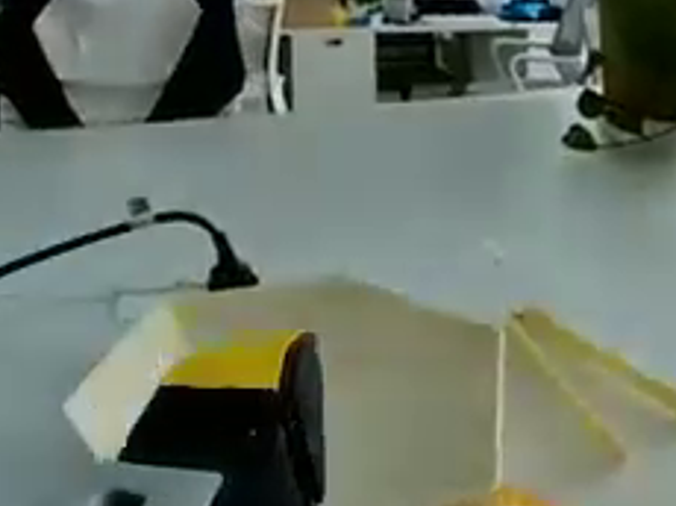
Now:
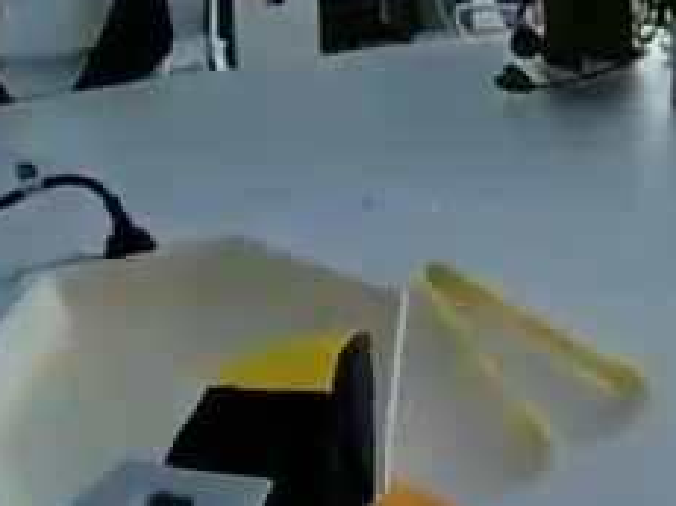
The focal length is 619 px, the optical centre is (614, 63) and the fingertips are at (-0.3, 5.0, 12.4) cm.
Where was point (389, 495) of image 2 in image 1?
[499, 488]
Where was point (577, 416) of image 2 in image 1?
[643, 432]
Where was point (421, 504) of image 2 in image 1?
[520, 494]
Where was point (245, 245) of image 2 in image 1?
[347, 283]
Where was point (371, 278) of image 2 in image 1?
[468, 316]
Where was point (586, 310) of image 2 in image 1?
[648, 348]
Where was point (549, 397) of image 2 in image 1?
[619, 417]
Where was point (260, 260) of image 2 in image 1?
[361, 297]
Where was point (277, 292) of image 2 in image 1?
[379, 326]
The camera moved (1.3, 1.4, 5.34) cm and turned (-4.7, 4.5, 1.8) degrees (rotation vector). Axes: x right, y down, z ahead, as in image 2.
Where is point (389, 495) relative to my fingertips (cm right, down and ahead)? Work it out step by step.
In image 1: (499, 488)
Lens distortion: too large to triangulate
Depth by eye ≈ 15.0 cm
Right of the camera ≈ -7.1 cm
Down from the camera ≈ 13.6 cm
Offset = (right, down, depth) - fingertips = (-7.1, 13.6, 15.0) - (-0.3, 5.0, 12.4) = (-6.8, 8.6, 2.6) cm
Would closing now pinch that exact spot? no
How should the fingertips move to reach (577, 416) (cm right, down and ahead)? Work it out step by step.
In image 1: (643, 432)
Lens distortion: too large to triangulate
Depth by eye ≈ 21.1 cm
Right of the camera ≈ -1.4 cm
Down from the camera ≈ 13.6 cm
Offset = (right, down, depth) - fingertips = (-1.4, 13.6, 21.1) - (-0.3, 5.0, 12.4) = (-1.1, 8.6, 8.7) cm
Would closing now pinch that exact spot? no
